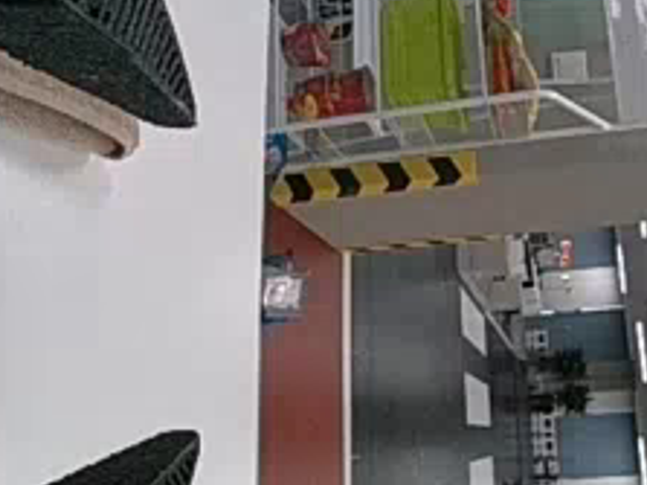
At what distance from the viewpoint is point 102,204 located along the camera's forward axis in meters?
0.387

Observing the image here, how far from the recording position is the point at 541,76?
7.271 ft

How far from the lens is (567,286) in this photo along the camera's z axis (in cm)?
1033.3

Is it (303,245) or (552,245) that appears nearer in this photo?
(303,245)

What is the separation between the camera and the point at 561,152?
2147 millimetres

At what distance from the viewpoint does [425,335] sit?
4876 millimetres

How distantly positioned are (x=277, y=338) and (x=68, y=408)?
215.5 cm

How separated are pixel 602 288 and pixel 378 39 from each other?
962.4 cm

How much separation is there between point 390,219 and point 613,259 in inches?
346.50

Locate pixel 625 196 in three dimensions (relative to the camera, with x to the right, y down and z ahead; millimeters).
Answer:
(1217, -194, 2389)

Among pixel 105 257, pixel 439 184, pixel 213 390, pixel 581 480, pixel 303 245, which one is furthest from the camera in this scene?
pixel 581 480

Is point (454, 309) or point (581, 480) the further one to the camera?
point (581, 480)

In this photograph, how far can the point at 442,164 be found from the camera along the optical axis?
2285 millimetres

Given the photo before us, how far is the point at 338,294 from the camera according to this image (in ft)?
10.283

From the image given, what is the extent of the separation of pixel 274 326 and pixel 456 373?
396.4 centimetres

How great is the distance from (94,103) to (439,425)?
4.996 metres

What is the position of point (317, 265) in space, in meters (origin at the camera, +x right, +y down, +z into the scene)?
(-0.014, 0.108, 2.928)

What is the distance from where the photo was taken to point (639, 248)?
9.147 m

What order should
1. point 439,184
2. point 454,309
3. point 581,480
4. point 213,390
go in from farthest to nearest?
point 581,480
point 454,309
point 439,184
point 213,390

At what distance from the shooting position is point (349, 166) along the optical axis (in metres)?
2.374

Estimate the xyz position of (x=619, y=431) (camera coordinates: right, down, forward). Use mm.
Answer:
(4793, 3077, 9435)

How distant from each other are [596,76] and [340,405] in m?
1.848

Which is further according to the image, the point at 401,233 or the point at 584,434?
the point at 584,434
